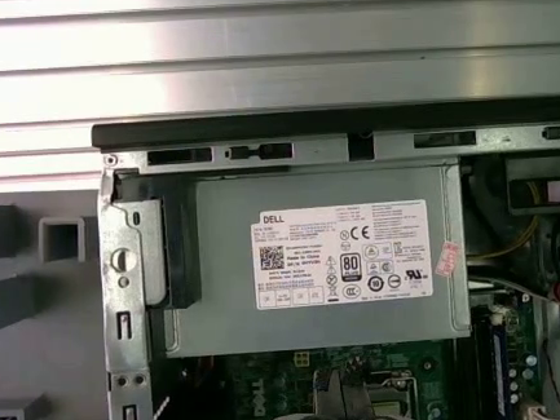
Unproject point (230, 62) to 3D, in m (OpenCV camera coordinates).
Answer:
(-0.037, -0.111, 0.382)

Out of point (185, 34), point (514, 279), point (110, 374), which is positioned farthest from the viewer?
point (185, 34)

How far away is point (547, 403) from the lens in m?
0.355

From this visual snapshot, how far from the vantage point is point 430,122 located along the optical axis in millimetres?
209

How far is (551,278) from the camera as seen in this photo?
14.06 inches

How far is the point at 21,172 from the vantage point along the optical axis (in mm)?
389

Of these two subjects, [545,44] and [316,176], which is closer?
[316,176]

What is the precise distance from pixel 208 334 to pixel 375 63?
0.247m

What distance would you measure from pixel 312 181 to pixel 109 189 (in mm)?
85

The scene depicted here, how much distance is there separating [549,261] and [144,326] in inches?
11.33

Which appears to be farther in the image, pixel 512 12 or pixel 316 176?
pixel 512 12

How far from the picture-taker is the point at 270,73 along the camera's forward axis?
0.381 m

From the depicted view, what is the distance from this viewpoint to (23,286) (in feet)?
1.208

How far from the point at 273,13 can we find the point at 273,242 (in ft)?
0.741

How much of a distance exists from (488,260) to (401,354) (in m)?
0.093

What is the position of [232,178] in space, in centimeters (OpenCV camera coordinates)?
(-2.0, -1.4, 22.3)

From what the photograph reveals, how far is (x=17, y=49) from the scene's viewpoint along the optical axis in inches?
15.26

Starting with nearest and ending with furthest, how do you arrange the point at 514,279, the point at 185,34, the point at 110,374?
the point at 110,374 < the point at 514,279 < the point at 185,34

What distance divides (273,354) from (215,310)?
15.1 cm

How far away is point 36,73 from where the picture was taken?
387mm

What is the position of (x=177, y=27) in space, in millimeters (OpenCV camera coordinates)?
(-77, -137, 383)

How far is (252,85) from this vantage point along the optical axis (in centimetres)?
38.2

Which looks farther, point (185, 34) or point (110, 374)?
point (185, 34)
